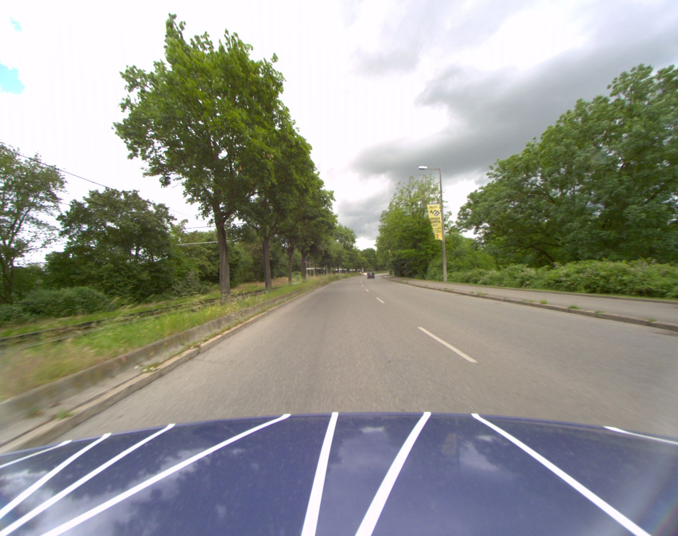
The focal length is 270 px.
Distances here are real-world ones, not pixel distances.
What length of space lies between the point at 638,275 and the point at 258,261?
183 ft

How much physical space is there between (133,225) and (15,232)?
7.01 m

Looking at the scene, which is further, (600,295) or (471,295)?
(471,295)

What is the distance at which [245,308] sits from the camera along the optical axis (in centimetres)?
1053

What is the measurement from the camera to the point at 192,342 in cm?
609

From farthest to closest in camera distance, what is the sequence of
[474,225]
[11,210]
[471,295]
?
[474,225], [11,210], [471,295]

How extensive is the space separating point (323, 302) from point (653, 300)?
13.1 meters

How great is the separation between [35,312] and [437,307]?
2471cm

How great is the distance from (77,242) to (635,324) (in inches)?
1676

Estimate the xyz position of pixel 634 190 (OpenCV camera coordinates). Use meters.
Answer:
(18.59, -4.81, 17.53)

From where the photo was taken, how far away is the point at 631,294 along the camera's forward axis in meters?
10.3

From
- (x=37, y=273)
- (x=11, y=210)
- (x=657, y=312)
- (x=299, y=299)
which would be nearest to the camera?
(x=657, y=312)

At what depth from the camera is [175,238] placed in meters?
34.6

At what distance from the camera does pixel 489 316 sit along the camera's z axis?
877 centimetres

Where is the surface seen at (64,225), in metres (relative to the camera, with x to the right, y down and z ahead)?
(-25.03, -3.83, 24.76)

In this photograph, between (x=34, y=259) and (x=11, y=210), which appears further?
(x=34, y=259)

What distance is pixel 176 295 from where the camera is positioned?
3123 cm

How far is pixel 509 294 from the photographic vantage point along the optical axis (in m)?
13.6

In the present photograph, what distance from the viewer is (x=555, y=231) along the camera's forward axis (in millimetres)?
27685

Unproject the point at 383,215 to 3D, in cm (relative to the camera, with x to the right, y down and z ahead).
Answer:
(957, -1117, 5940)

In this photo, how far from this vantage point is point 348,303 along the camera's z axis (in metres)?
14.3

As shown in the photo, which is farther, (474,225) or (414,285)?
(474,225)

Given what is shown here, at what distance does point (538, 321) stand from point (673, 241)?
16272 mm
